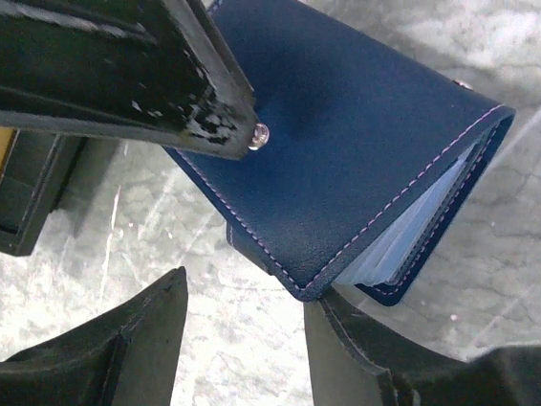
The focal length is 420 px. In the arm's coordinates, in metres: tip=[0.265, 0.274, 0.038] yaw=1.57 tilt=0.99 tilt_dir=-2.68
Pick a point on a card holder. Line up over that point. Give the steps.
Card holder: at (336, 201)
Spot straight below the gripper: (282, 271)
Gap right in the image ≈ 0.041 m
Gap up in the image ≈ 0.027 m
Image right, in the arm's axes = (cos(yaw), sin(yaw)) = (cos(1.57), sin(1.57)) = (0.001, 1.000)
Image up, in the arm's axes = (-sin(yaw), cos(yaw)) = (-1.000, 0.001)
Move = gap right × image right + gap up × image up = 0.041 × (0.001, 1.000) + 0.027 × (-1.000, 0.001) = (-0.027, 0.041) m
Goal = tip + move = (0.265, 0.274) + (-0.027, 0.041) = (0.238, 0.315) m
Length of the move = √((-0.027)² + 0.041²) = 0.049 m
Already lined up (within 0.02 m)? 0.049 ≥ 0.02, so no
